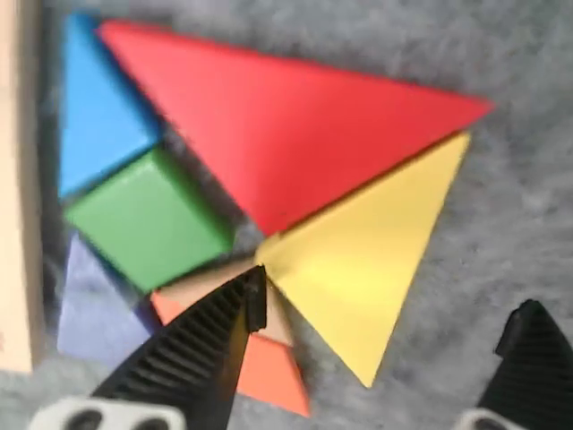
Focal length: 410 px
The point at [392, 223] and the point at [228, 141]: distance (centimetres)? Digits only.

5

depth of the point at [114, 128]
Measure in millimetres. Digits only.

108

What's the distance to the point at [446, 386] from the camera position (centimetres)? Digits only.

16

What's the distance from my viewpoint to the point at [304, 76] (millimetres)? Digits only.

99

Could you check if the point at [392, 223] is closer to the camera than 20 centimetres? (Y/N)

Y.

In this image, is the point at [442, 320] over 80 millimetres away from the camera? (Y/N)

Y.

